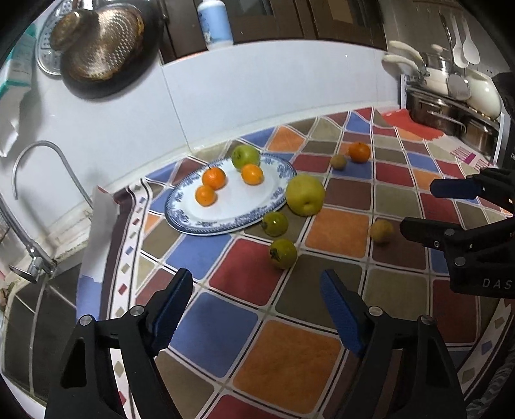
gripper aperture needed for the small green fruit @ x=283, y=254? about 0.026 m
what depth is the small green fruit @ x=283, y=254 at about 0.179 m
